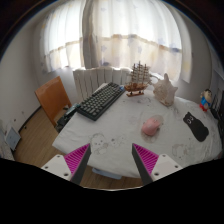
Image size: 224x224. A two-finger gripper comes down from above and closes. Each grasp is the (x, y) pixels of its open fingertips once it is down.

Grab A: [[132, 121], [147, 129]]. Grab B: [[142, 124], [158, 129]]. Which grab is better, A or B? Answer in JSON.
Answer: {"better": "B", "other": "finger_hits_object"}

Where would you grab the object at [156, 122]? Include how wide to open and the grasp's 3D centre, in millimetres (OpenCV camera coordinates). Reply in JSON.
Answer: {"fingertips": [[143, 123], [158, 133]], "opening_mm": 84, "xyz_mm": [172, 73, 360]}

